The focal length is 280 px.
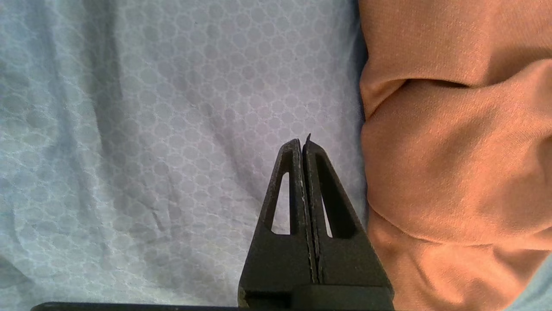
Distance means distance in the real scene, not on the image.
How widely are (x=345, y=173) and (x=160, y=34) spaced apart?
0.417 feet

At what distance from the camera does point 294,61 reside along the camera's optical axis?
14.8cm

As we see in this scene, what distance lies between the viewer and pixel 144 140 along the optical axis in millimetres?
131

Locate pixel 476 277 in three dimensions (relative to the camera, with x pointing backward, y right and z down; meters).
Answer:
(-0.179, 0.130, 0.077)

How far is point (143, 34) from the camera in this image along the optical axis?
119mm

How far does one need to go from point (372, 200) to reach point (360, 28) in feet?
0.329

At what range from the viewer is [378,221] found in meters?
0.173

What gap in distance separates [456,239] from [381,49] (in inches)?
4.50

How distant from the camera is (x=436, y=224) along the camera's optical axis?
0.156 m

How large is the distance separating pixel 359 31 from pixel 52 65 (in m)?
0.147

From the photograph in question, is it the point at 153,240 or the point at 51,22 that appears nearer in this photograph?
the point at 51,22

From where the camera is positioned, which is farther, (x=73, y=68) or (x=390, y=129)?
(x=390, y=129)

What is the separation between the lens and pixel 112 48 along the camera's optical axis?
11.6 centimetres

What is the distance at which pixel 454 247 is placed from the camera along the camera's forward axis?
0.167 metres

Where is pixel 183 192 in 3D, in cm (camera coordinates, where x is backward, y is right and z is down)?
(-14.5, -4.9, 1.7)

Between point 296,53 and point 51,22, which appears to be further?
point 296,53

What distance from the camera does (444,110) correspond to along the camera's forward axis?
13.5cm

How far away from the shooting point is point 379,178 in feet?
0.530

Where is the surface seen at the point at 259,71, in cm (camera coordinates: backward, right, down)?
(-14.3, -0.9, -4.5)

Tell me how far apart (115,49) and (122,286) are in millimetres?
119
